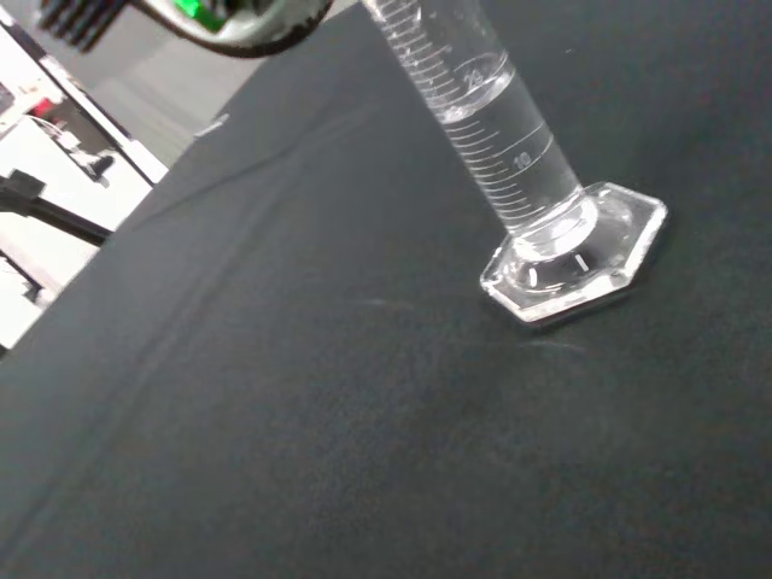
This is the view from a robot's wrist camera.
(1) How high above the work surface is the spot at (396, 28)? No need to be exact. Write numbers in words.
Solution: nine centimetres
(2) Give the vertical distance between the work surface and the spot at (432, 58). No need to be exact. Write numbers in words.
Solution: eight centimetres
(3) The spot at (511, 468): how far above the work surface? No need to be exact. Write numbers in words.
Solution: zero centimetres
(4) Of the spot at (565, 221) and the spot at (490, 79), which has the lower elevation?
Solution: the spot at (565, 221)
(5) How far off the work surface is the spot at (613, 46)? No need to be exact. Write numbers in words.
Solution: zero centimetres
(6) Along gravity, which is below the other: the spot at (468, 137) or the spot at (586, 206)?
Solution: the spot at (586, 206)
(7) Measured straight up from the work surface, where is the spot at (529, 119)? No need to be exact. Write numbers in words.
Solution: five centimetres
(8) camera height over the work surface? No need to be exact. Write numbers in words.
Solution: fourteen centimetres
